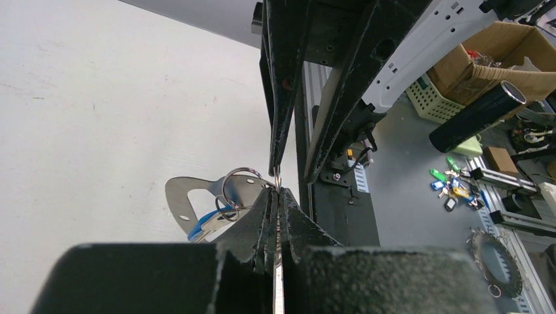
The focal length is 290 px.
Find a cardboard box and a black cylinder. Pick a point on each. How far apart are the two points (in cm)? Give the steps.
Cardboard box: pixel (508, 42), depth ≈ 81.5 cm
Black cylinder: pixel (503, 98), depth ≈ 63.1 cm
Gap across the image ≈ 25.9 cm
Depth gap = 81.5 − 63.1 = 18.4 cm
Total distance = √(gap across the image² + depth gap²) = √(25.9² + 18.4²) = 31.8 cm
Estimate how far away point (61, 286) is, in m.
0.030
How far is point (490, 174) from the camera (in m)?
0.774
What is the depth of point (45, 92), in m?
0.411
